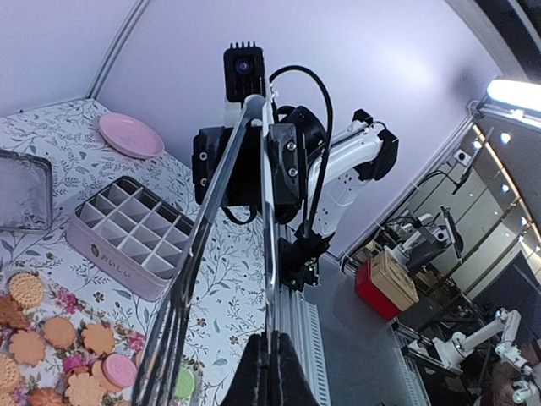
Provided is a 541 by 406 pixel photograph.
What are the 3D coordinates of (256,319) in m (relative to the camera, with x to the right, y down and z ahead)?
(-0.022, 0.228, 0.515)

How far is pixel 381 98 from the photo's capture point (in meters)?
0.772

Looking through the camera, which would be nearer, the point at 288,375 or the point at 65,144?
the point at 288,375

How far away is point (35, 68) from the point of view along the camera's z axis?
453 mm

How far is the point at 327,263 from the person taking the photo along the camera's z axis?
92.6cm

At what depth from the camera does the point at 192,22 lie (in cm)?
70.6

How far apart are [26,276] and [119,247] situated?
141 millimetres

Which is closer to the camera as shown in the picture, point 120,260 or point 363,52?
point 120,260

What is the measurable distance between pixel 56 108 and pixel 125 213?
417 mm

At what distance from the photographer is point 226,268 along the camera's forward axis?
1.899 feet

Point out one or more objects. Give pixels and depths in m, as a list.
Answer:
- foil tray (21, 190): 0.351 m

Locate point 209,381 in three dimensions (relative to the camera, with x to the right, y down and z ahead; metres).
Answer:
(-0.083, 0.256, 0.344)

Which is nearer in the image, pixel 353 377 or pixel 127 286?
pixel 127 286

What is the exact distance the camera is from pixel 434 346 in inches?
35.31

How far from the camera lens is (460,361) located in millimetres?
823

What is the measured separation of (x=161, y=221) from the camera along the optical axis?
1.581 feet

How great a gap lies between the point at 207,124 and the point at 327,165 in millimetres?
523

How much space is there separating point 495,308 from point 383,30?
3.612 metres
